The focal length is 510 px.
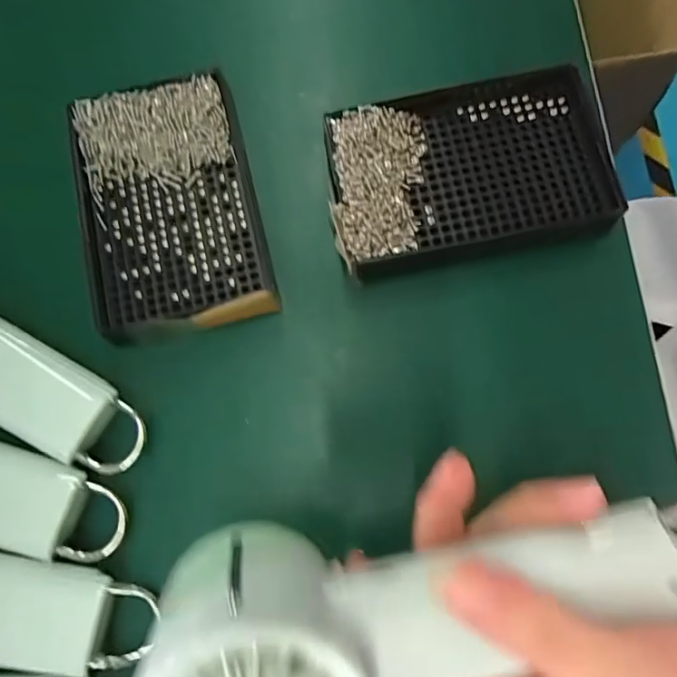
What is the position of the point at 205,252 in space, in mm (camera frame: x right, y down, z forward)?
(-70, -45, 270)

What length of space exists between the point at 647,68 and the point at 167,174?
0.682 metres

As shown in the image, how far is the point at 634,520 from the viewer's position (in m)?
0.179

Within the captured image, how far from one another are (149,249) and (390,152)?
0.449ft

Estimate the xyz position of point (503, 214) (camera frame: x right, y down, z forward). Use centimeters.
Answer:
(8.5, -6.4, 26.6)

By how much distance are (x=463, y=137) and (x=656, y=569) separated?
21.9cm

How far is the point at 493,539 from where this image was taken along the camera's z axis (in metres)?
0.171

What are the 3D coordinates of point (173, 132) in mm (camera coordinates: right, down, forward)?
(-90, -112, 281)

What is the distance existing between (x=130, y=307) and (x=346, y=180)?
0.422 feet

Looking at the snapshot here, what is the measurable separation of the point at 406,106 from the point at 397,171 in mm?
41

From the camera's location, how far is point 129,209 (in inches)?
10.93

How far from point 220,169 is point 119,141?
5.8 cm

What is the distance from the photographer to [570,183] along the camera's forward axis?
0.883 feet

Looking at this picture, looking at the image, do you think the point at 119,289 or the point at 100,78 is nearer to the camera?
the point at 119,289

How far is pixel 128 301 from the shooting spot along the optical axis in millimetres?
266

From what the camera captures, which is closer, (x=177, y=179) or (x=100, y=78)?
(x=177, y=179)

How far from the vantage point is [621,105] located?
71.8 centimetres

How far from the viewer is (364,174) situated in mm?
261

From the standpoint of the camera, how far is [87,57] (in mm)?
567

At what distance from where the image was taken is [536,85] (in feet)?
0.917
